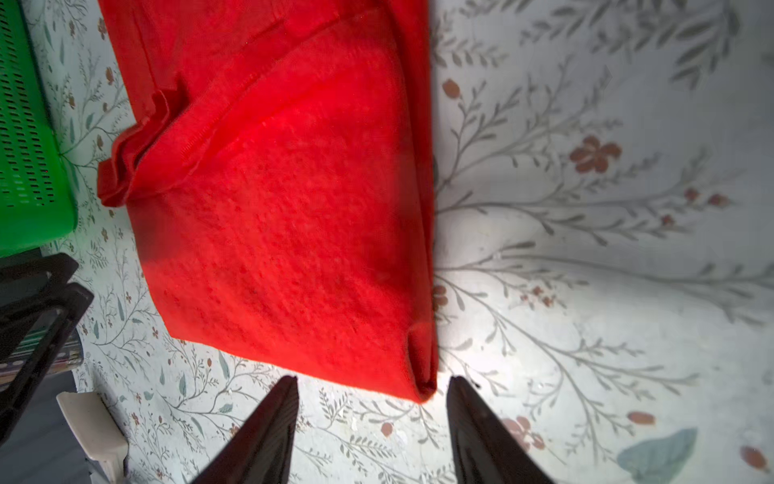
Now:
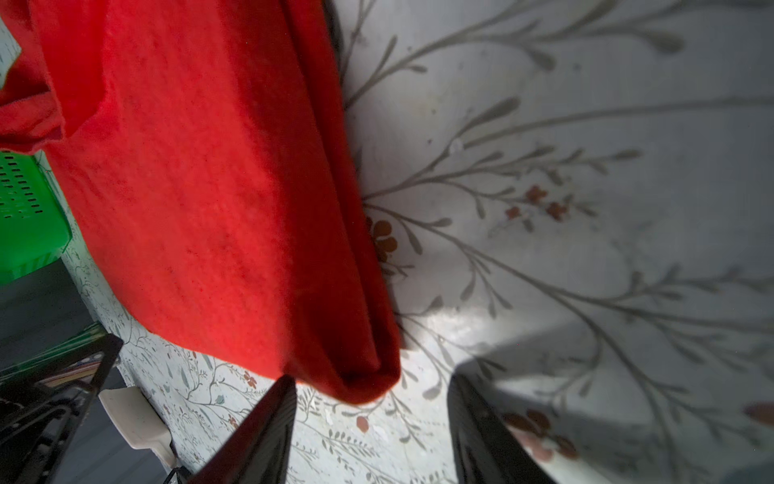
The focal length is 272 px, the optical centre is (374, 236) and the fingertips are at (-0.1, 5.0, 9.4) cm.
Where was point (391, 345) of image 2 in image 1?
[433, 367]
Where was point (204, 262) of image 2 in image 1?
[313, 294]
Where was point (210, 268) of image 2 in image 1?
[319, 299]
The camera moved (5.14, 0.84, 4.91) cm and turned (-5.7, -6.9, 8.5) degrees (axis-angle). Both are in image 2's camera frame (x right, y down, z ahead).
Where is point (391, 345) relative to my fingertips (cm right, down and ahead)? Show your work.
Same point in image 1: (433, 367)
Lens distortion: small
With the camera's turn undone = (433, 367) rotated by (5.7, 6.9, -8.5) degrees = (482, 327)
Shift in x = 482 - 391 = 91 px
Pixels from centre = 482 - 374 = 108 px
Depth = (focal length · move right - pixels from centre · move ahead) / shift = (272 · 5.14 - 108 · 4.91) / 91 = (1398.08 - 530.28) / 91 = 867.8 / 91 = 9.5 cm
Right of the camera ≈ 0.6 cm
Down from the camera ≈ 3.6 cm
From the fingertips = (right, down, depth) - fingertips = (0.6, 3.6, 9.5) - (-0.1, 5.0, 9.4) = (0.7, -1.4, 0.1) cm
Between the fingers? maybe
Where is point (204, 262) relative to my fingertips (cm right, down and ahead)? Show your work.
Same point in image 1: (313, 294)
Lens distortion: small
With the camera's turn undone = (313, 294) rotated by (5.7, 6.9, -8.5) degrees = (354, 271)
Shift in x = 354 - 204 = 150 px
Pixels from centre = 354 - 374 = -20 px
Depth = (focal length · move right - pixels from centre · move ahead) / shift = (272 · 5.14 - (-20) · 4.91) / 150 = (1398.08 - (-98.2)) / 150 = 1496.28 / 150 = 10.0 cm
Right of the camera = (x - centre x) · depth / focal length = (204 - 374) · 10.0 / 272 = -6.2 cm
Down from the camera = (y - centre y) · depth / focal length = (262 - 236) · 10.0 / 272 = 1.0 cm
From the fingertips = (right, down, depth) - fingertips = (-6.2, 1.0, 10.0) - (-0.1, 5.0, 9.4) = (-6.1, -4.0, 0.6) cm
Between the fingers? no
